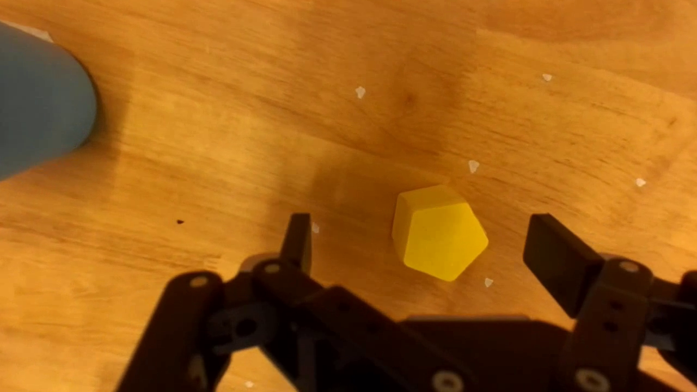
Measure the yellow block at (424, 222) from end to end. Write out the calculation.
Real span ≈ 5.1 cm
Opposite edges: (398, 196), (468, 265)
Span in pixels = √((468 - 398)² + (265 - 196)²) = 98 px
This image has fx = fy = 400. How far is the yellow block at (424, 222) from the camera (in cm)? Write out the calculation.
Distance from the camera = focal length × real span / span in pixels = 400 × 5.1 / 98 = 20.8 cm
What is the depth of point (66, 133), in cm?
18.3
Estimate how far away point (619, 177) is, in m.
0.23
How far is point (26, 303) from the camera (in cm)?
23.2
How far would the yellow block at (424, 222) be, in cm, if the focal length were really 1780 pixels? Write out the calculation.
Distance from the camera = focal length × real span / span in pixels = 1780 × 5.1 / 98 = 92.6 cm
